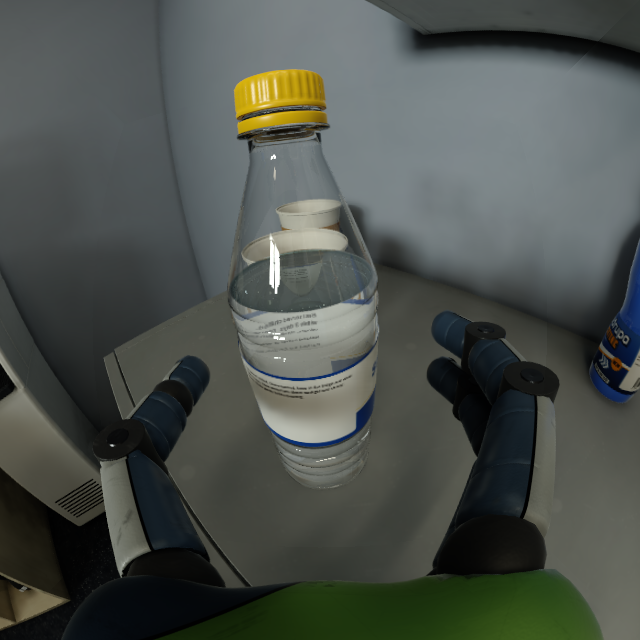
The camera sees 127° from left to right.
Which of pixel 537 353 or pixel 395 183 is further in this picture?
pixel 395 183

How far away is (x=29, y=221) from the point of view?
0.565 meters

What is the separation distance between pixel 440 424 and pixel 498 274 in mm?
231

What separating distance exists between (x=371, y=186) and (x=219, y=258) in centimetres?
66.7

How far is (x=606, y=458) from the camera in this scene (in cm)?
13.4

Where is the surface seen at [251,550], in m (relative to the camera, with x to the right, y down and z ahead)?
(-0.042, 0.141, 0.135)

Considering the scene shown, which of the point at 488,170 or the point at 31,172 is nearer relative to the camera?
the point at 488,170

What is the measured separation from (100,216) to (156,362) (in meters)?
0.846

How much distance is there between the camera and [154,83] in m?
0.676

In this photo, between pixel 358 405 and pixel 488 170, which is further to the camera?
pixel 488 170

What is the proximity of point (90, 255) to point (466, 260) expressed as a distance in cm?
110.6

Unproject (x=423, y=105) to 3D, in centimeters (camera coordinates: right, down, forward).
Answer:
(13.2, -27.3, 28.1)

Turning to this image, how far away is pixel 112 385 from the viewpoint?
26.7 centimetres

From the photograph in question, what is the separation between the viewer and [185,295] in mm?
1129

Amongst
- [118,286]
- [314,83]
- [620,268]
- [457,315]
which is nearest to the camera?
[314,83]

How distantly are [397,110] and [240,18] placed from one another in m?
0.463

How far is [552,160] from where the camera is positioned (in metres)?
0.208

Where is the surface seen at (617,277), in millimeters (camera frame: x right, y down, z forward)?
(337, -48, 201)

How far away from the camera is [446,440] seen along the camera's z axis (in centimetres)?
19.0

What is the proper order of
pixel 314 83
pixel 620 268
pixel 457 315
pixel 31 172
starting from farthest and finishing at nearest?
pixel 31 172, pixel 620 268, pixel 457 315, pixel 314 83

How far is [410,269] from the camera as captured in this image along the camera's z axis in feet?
1.399

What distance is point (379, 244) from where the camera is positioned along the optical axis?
17.60 inches

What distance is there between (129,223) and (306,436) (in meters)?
1.074
